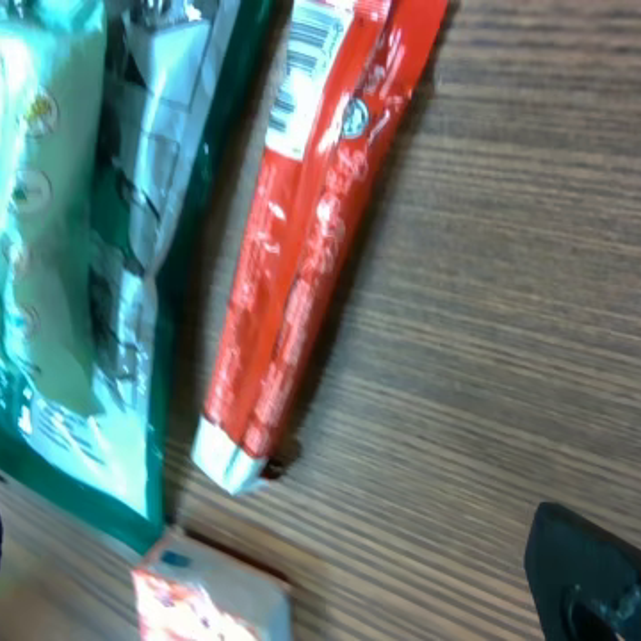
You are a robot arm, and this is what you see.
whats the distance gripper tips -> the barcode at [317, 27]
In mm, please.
That's about 104 mm.

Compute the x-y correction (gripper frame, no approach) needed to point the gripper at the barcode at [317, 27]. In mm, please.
Move the gripper 12 mm right and 77 mm up.

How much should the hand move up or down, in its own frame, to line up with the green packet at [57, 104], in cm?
Move 6.1 cm up.

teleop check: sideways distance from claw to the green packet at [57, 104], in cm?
Maybe 4.9 cm left.

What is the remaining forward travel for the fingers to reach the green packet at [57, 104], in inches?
About 2.9 in, forward only.

